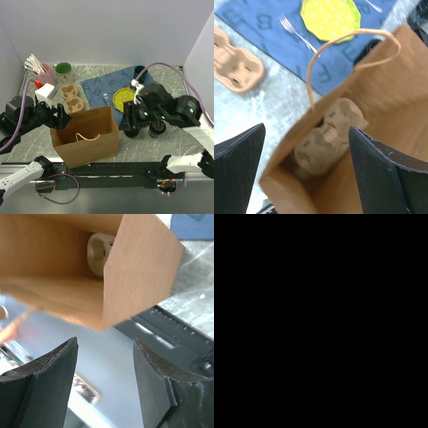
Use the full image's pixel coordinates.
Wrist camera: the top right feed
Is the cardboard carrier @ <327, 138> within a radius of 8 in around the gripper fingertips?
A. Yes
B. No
B
